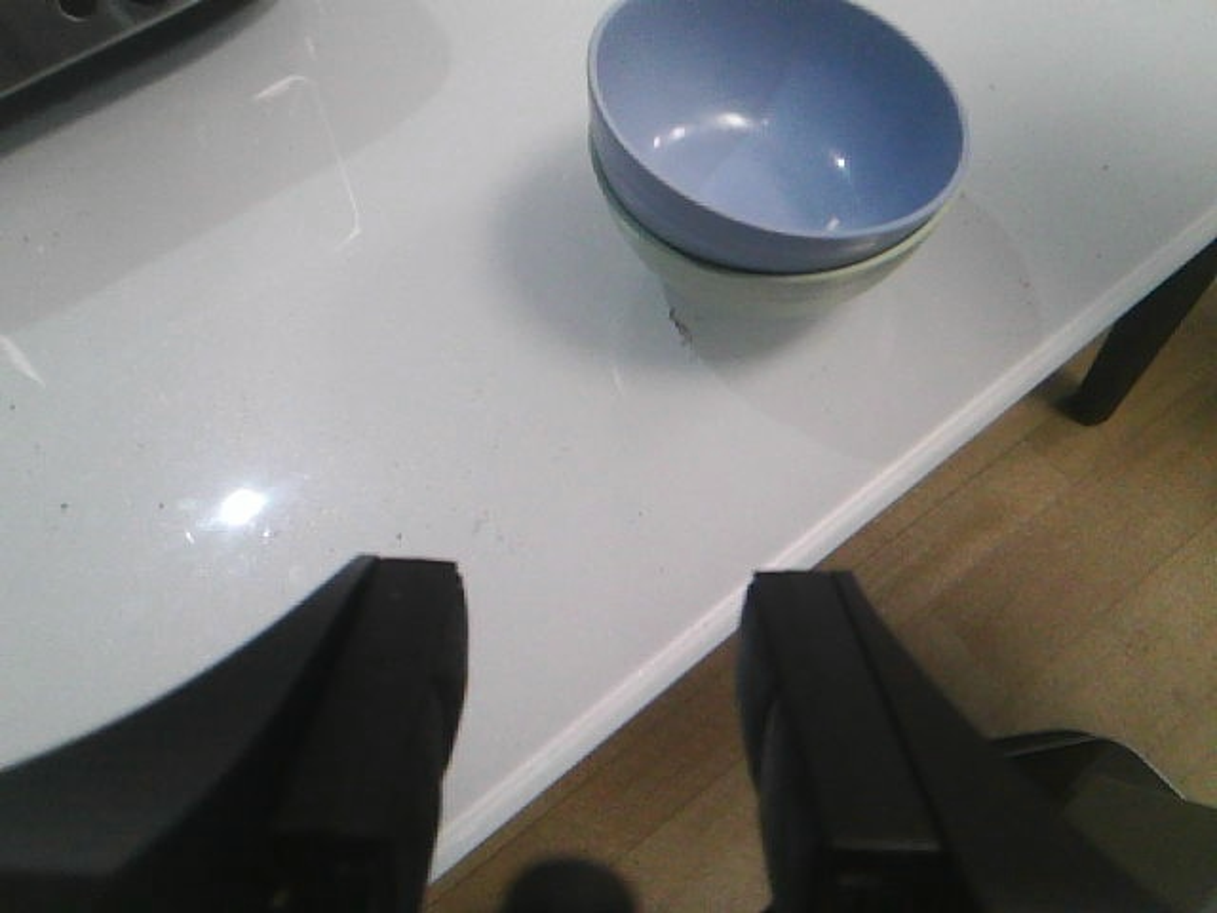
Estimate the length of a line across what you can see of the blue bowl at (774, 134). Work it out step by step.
True size ~ 12.9 cm
Edge pixels: (592, 136), (966, 136)
Size in pixels = 966 - 592 = 374 px
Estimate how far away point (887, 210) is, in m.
0.348
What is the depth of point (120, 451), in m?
0.351
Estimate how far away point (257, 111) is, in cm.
43.3
